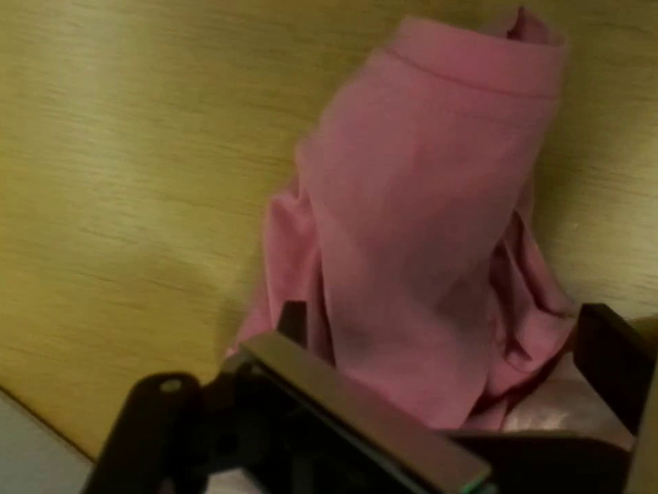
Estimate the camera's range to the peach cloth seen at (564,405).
181 millimetres
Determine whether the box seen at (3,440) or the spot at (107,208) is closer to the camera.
the spot at (107,208)
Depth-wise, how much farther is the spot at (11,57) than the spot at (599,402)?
39 millimetres
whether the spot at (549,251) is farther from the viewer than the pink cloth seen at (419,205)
yep
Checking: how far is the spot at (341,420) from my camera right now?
90 millimetres
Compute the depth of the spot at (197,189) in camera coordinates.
217 millimetres
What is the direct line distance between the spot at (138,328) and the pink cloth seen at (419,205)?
167 millimetres
